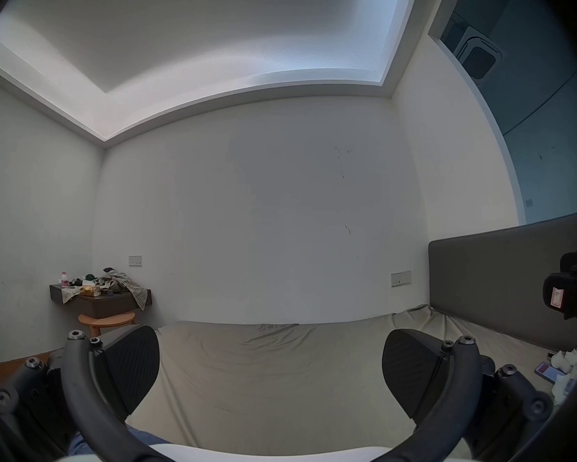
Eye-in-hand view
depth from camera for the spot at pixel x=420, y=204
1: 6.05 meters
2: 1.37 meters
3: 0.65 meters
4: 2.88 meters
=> 2
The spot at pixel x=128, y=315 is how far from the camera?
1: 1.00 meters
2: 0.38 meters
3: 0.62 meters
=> 1
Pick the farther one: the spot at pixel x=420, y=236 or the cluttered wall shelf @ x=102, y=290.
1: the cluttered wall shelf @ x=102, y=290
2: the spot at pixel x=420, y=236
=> 2
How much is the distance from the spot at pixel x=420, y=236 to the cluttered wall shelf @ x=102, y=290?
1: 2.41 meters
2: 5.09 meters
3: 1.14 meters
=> 1
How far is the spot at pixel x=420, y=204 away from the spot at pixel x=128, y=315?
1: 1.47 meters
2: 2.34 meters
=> 2
